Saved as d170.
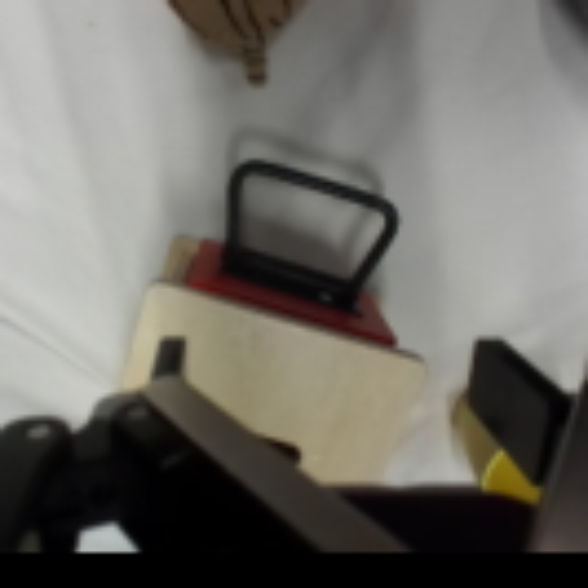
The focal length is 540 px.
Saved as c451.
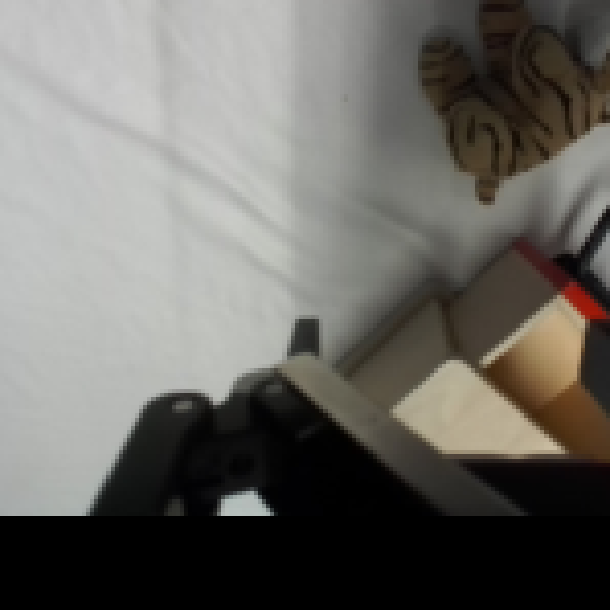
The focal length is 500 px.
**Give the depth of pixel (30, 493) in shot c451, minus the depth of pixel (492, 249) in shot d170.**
11.0 cm

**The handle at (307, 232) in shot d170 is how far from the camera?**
roughly 37.0 cm

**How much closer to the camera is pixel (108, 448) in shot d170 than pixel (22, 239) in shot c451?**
28.2 cm

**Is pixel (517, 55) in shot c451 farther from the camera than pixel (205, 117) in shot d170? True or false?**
false

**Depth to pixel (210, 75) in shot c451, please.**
roughly 31.3 cm

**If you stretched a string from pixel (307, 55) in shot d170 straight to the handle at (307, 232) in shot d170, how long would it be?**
roughly 11.3 cm

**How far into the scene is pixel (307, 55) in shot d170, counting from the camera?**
roughly 33.5 cm

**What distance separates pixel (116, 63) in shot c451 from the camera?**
roughly 32.0 cm

